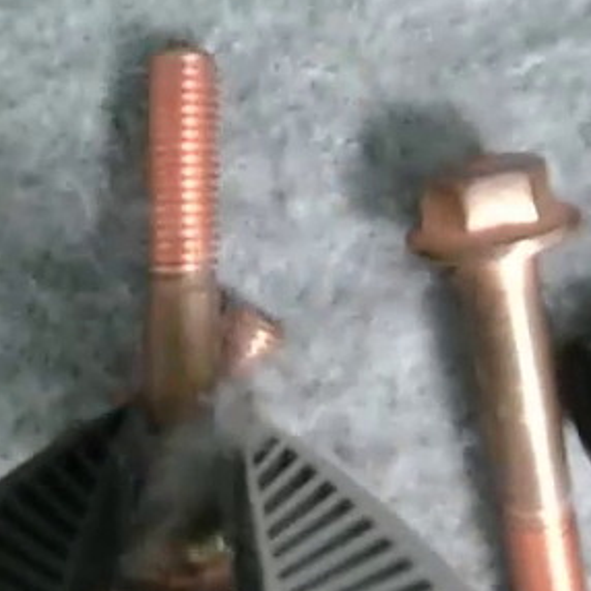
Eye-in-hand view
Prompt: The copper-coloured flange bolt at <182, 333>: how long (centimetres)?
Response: 4.5 centimetres.

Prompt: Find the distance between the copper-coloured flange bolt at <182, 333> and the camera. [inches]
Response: 4.5 inches.

